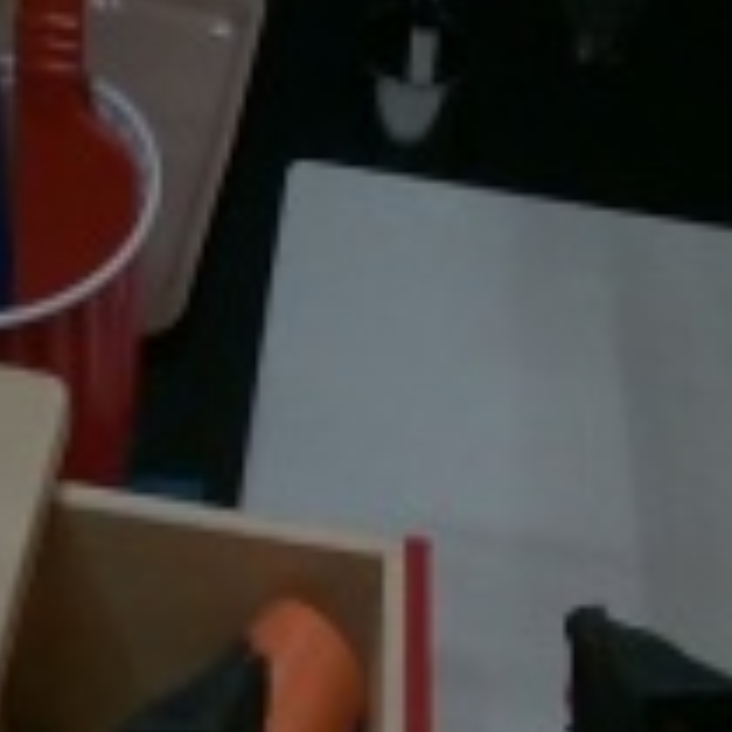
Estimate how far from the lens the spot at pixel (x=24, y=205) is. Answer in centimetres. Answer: 37.3
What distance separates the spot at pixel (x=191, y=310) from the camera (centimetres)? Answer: 46.5
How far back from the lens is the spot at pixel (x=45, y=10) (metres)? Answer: 0.366
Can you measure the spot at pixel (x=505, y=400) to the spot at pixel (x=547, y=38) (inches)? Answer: 8.6
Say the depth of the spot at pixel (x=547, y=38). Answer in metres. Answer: 0.608
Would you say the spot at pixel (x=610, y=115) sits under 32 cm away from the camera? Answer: nope
